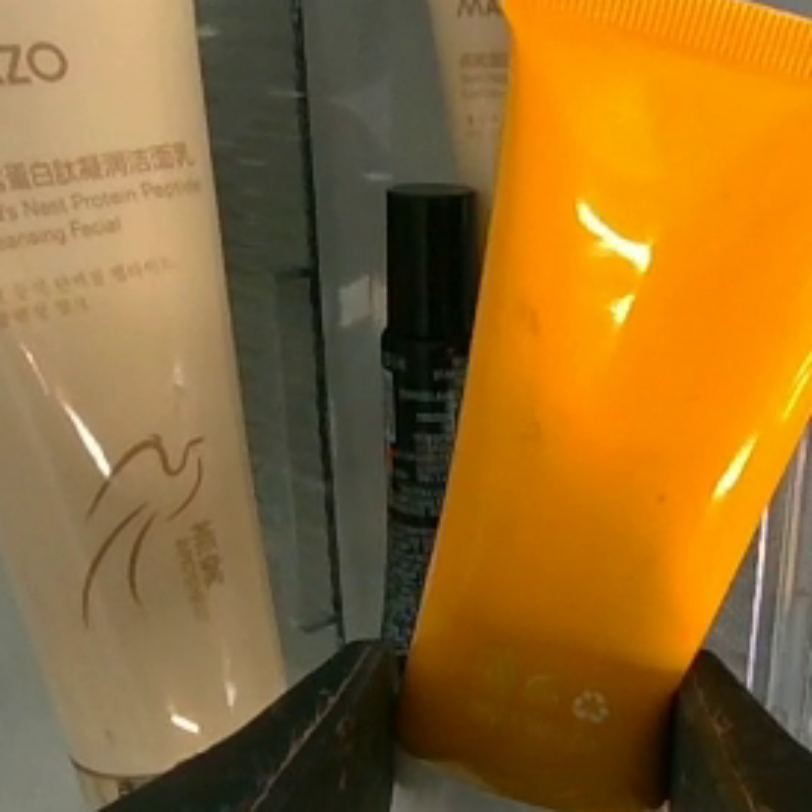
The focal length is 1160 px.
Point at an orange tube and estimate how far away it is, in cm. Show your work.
Pixel: (648, 341)
Endpoints: (518, 802), (753, 3)
Apparent span = √((753 − 518)² + (802 − 3)²) = 833 px
True span ≈ 9.0 cm
Depth = focal length × true span / apparent span = 1160 × 9.0 / 833 = 12.5 cm
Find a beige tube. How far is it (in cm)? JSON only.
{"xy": [28, 311], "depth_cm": 14.4}
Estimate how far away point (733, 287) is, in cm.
11.1
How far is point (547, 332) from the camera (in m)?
0.12
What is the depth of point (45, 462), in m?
0.15
